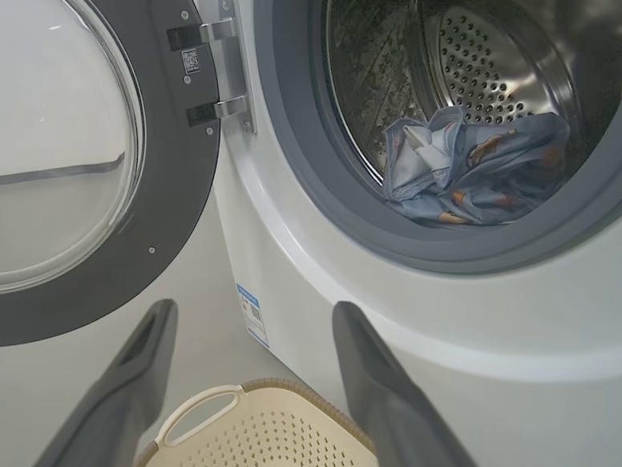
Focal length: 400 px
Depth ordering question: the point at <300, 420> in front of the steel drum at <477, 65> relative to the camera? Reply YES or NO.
YES
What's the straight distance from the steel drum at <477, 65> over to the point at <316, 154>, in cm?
Approx. 35.4 cm
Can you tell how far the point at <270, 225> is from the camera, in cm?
Approx. 48.5 cm
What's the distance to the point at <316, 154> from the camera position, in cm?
Approx. 43.4 cm
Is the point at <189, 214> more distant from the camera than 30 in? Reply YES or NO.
NO
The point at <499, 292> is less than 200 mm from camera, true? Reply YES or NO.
NO
